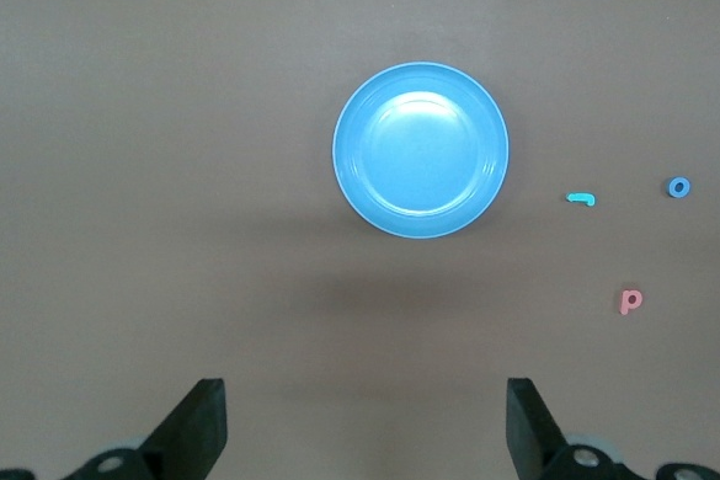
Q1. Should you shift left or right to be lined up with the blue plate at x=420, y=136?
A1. Right!

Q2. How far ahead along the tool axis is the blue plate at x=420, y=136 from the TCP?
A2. Roughly 39.3 centimetres.

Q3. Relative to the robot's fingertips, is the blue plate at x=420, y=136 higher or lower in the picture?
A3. Higher.

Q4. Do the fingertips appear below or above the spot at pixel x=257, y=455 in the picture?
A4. Above.

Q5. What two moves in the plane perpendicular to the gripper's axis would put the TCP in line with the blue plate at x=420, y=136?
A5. Right by 3.5 centimetres, then up by 11.1 centimetres.

